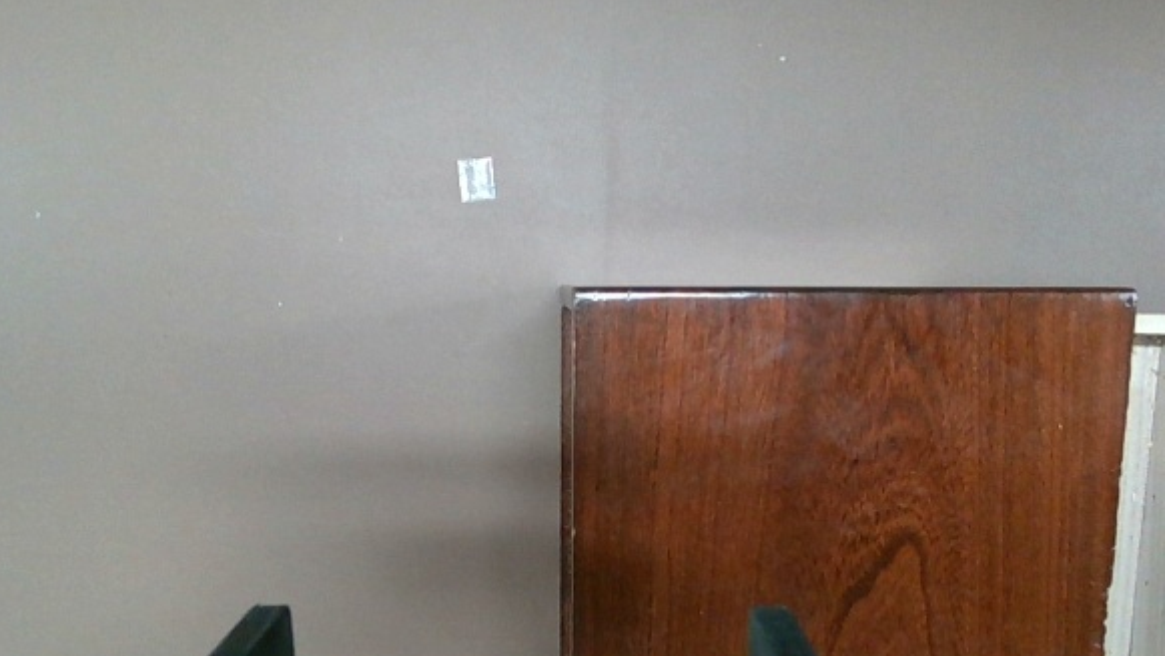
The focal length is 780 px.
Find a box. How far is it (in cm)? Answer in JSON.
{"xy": [843, 546], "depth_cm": 36.1}
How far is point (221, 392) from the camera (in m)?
0.565
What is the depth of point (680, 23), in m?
0.531
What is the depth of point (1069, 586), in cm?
36.3
